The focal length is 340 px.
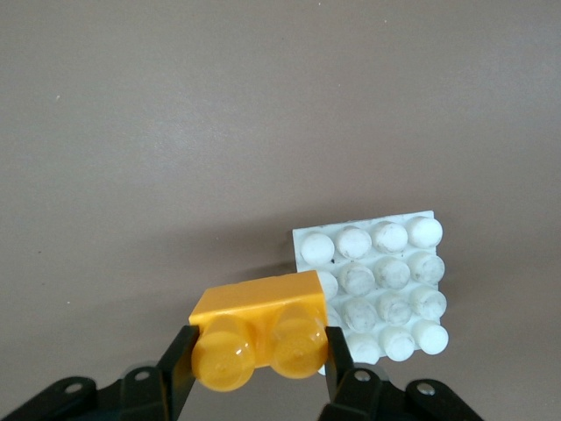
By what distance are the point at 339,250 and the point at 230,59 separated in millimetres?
176

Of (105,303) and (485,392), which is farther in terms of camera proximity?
(485,392)

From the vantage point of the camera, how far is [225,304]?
0.522ft

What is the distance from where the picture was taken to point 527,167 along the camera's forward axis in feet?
1.03

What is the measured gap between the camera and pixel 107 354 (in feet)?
0.91

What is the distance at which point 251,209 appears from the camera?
11.11 inches

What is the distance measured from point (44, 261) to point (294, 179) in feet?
0.68

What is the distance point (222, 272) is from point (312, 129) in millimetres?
141

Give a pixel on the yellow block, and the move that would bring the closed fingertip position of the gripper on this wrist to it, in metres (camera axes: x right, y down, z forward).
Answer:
(259, 337), offset (0.000, -0.007, -0.013)

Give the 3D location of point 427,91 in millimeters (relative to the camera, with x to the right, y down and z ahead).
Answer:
(125, -106, 292)

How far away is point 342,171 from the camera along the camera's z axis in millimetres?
290

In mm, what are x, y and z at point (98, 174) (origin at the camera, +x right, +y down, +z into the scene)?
(-143, -31, 262)

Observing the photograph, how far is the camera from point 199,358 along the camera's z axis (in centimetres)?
13.7

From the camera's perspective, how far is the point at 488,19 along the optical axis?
11.55 inches

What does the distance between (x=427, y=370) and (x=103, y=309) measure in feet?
0.98

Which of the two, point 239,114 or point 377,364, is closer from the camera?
point 239,114

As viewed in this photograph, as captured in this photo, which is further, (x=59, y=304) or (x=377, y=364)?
(x=377, y=364)

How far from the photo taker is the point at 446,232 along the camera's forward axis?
1.017 ft
